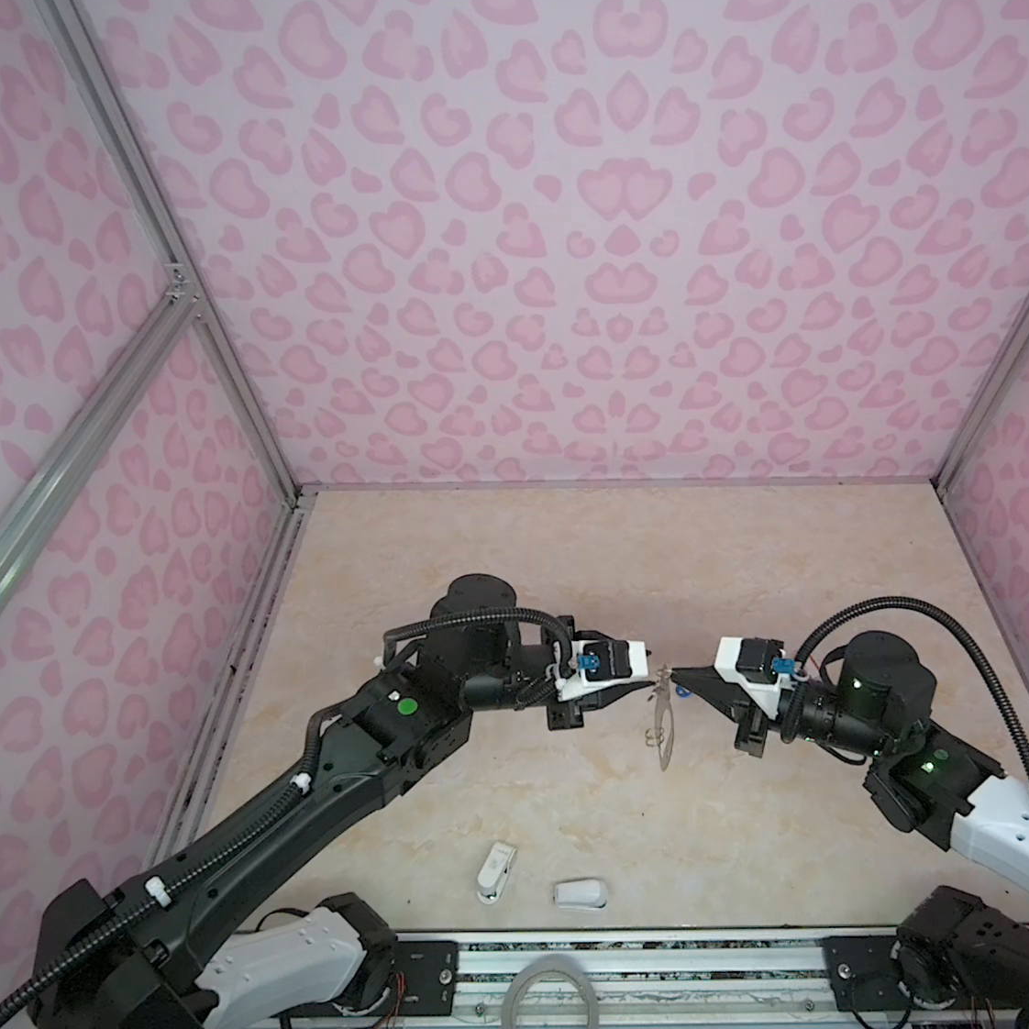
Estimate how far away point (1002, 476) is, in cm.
111.1
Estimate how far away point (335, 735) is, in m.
0.515
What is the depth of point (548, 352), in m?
1.064
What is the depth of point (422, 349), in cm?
105.1
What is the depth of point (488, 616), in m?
0.542
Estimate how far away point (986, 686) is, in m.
0.554
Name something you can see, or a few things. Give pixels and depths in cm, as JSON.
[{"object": "aluminium base rail", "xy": [848, 993], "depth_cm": 73.7}, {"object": "white clip device", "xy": [492, 878], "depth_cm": 78.3}, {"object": "white rounded plastic piece", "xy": [573, 894], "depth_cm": 78.5}]
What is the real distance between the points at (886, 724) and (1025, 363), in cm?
74.9
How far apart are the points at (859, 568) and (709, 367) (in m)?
0.406
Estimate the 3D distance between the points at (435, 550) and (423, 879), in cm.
51.2
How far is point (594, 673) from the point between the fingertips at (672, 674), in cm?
16.5
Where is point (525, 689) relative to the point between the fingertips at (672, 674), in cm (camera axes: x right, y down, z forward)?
-14.2, -0.5, -9.2
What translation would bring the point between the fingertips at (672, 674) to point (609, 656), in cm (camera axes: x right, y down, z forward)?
-7.0, -4.3, -15.0
